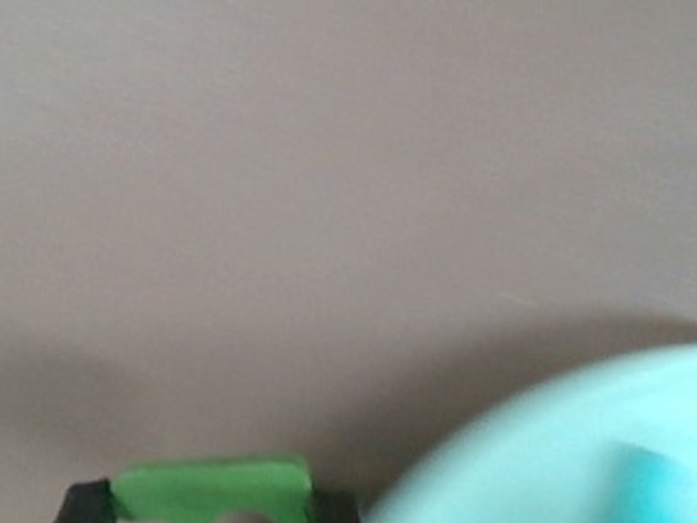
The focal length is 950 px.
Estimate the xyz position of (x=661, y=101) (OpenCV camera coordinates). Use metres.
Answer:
(0.074, -0.038, 0.230)

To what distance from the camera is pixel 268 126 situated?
220 mm

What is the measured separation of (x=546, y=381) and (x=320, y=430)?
0.06 metres

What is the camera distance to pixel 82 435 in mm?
223

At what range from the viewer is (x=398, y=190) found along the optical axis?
0.23 metres

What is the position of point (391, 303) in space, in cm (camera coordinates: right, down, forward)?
(1.0, 1.0, 22.7)

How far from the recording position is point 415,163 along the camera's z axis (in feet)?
0.74

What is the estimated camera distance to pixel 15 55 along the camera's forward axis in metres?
0.21

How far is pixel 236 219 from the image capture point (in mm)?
222

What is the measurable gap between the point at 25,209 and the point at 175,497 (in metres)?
0.09

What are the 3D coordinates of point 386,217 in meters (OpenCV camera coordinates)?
(0.009, -0.011, 0.225)

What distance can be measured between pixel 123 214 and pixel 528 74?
3.97 inches

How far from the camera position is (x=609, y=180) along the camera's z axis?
230 mm

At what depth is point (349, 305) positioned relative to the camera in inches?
8.90

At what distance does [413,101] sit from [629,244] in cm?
6.2

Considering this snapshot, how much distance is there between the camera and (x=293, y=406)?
0.744 ft

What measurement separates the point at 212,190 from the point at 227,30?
0.123 feet

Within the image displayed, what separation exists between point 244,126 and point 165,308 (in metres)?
0.05
